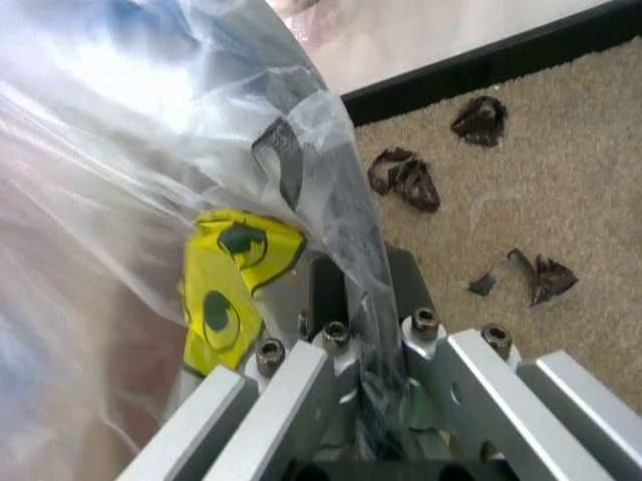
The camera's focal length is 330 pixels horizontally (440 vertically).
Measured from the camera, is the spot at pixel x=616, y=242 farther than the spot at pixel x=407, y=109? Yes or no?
no
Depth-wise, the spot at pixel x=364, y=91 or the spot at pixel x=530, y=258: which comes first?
spot at pixel x=530, y=258
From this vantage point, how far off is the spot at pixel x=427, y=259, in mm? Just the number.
401
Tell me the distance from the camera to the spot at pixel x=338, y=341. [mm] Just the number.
90
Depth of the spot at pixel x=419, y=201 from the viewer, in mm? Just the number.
432
